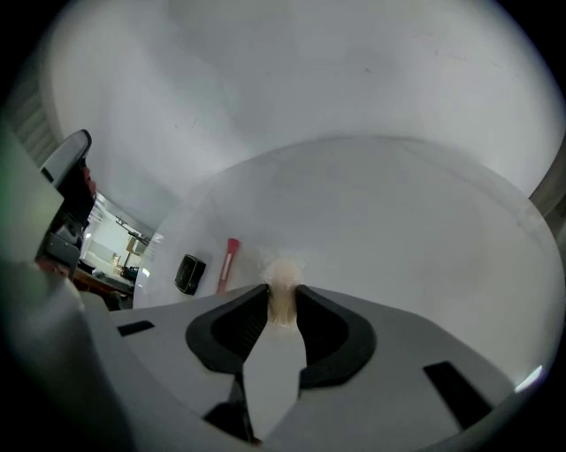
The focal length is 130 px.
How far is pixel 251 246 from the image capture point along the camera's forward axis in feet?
0.69

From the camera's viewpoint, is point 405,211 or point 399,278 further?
point 405,211

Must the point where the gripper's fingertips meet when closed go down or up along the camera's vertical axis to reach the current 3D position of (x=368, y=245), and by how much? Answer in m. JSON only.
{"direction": "up", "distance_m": 0.026}

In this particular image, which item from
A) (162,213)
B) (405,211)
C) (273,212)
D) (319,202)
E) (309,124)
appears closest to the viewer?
(405,211)

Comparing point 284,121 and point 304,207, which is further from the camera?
point 284,121

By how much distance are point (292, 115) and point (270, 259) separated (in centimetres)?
30.0

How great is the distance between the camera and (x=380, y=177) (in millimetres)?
176

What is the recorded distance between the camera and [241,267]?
7.81 inches

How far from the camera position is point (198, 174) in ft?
1.58

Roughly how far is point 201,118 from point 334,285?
46.8cm

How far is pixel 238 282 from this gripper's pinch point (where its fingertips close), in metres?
0.11

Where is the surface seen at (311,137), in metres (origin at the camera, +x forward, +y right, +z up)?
(0.287, 0.070, 0.205)

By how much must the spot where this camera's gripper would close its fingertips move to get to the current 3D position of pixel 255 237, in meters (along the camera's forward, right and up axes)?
(0.112, -0.039, 0.029)

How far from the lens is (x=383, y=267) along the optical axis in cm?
12.1

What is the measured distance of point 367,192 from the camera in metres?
0.17

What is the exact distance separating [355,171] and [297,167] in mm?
117

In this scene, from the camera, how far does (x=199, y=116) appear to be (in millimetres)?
269

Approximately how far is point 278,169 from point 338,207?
0.17 meters

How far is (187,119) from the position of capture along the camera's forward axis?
275 mm

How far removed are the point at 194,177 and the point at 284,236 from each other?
542 mm

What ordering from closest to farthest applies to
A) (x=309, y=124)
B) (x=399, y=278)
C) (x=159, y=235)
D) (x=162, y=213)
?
(x=399, y=278) → (x=309, y=124) → (x=159, y=235) → (x=162, y=213)

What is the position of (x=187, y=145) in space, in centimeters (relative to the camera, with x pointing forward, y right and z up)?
(35.7, -31.7, 25.9)

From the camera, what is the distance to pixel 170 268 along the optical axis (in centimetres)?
28.6

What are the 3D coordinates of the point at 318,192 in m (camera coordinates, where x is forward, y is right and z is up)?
(0.211, 0.058, 0.048)

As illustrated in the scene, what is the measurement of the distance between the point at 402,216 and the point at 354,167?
117 mm

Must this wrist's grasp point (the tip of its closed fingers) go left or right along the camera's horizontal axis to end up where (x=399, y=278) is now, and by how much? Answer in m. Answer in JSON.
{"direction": "right", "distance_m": 0.128}

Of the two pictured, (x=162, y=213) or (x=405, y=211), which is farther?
(x=162, y=213)
